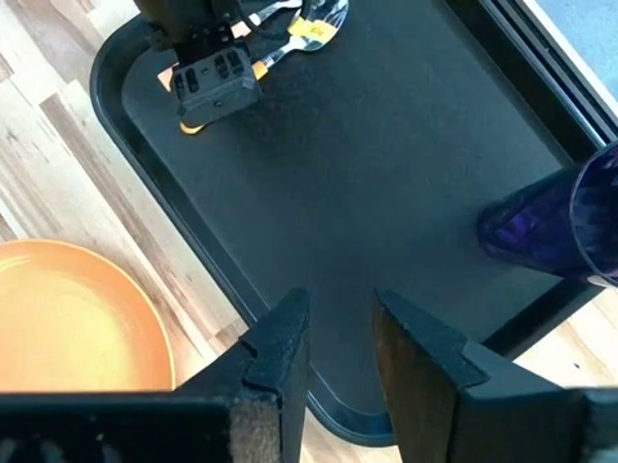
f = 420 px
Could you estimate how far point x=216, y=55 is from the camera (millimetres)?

~269 mm

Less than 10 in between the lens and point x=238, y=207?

No

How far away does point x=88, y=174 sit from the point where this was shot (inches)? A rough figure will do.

~16 in

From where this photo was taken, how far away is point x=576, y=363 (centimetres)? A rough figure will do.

~39 cm

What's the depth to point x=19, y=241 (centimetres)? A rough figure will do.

~36 cm

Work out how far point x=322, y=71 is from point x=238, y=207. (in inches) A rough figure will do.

~6 in

